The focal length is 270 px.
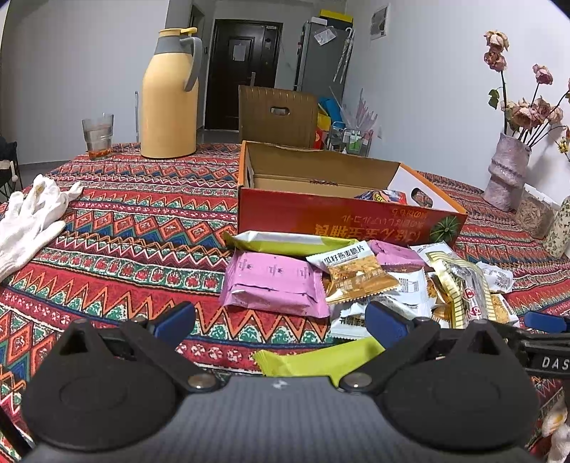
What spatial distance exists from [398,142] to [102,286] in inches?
71.77

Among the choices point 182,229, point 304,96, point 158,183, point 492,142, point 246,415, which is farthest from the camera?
point 304,96

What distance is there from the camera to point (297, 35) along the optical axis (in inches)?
143.46

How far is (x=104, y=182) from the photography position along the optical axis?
0.408 metres

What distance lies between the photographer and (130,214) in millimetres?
329

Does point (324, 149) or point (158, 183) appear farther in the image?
point (324, 149)

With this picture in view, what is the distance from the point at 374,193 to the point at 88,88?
317.8cm

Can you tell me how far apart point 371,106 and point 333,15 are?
1552mm

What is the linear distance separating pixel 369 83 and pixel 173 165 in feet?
7.260

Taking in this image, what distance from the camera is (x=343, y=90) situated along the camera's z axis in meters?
2.708

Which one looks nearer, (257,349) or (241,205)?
(257,349)

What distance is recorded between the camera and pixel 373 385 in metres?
0.057

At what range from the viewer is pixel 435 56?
3.536 feet

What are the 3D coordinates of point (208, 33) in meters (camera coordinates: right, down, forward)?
(-1.230, -3.466, 3.401)

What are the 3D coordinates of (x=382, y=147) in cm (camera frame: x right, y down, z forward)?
(76.3, -68.3, 182.2)

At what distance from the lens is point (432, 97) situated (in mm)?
1175

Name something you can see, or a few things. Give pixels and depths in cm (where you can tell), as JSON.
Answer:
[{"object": "lime-green packet", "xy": [321, 360]}, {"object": "white glove", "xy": [32, 217]}, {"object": "glass", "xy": [98, 135]}, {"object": "open orange cardboard box", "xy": [342, 217], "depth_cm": 29.9}, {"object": "yellow thermos jug", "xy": [171, 96], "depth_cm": 48.0}, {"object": "pink packet", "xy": [274, 281], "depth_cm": 23.1}]

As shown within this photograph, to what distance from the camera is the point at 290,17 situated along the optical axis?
3.428 meters
